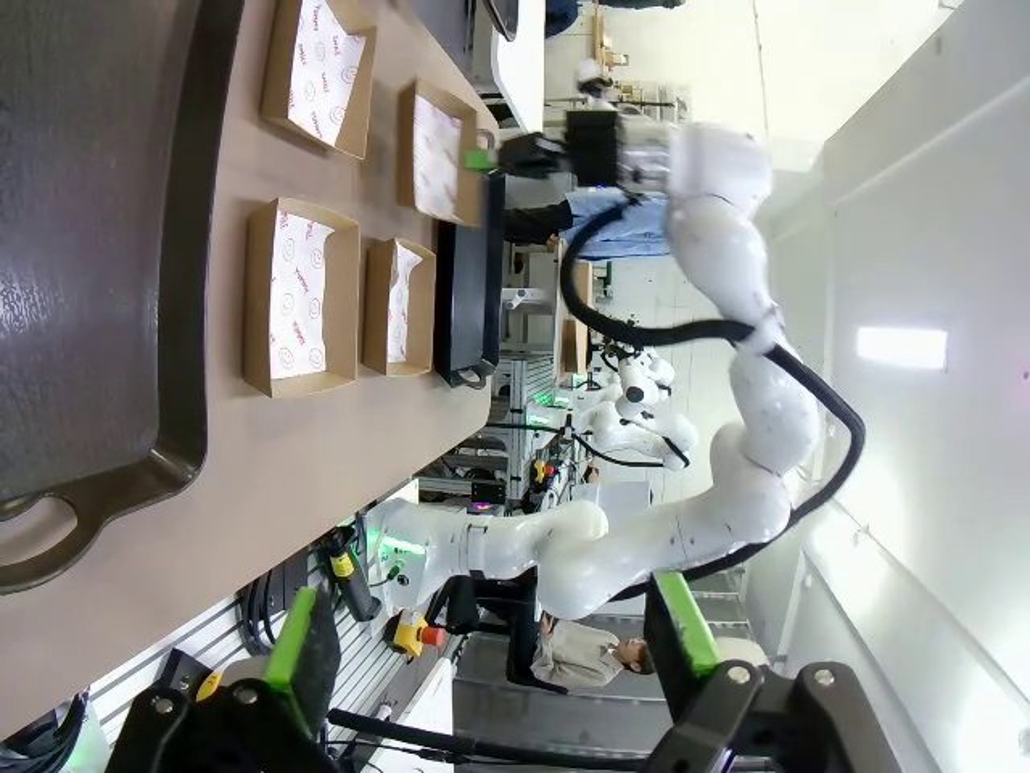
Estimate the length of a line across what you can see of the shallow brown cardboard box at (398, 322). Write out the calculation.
Physical span ~ 15.4 cm
Opposite edges: (397, 374), (401, 239)
Span in pixels = sqrt((401 - 397)**2 + (374 - 239)**2) = 135 px
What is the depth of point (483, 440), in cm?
274.3
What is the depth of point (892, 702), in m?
2.16
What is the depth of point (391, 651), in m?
1.08
